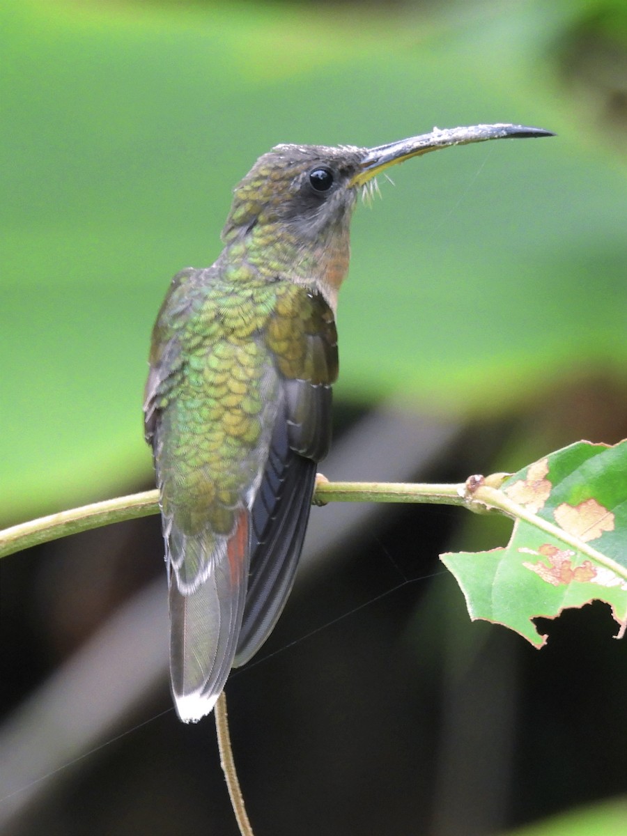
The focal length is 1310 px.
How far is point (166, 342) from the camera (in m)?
0.22
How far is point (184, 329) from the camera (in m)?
0.21
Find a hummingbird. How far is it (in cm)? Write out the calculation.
Pixel: (256, 396)
Edges: (181, 717), (319, 149)
Apparent span = √((319 − 181)² + (717 − 149)²) = 585 px
Physical span ≈ 9.2 cm
Depth = focal length × physical span / apparent span = 1310 × 9.2 / 585 = 20.6 cm
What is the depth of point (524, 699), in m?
0.28
